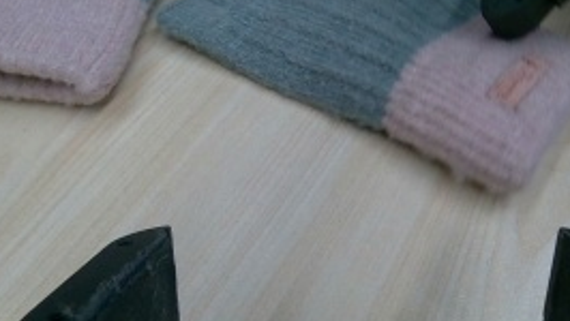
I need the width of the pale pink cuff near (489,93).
around 2.2 in
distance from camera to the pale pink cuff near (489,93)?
around 6.3 in
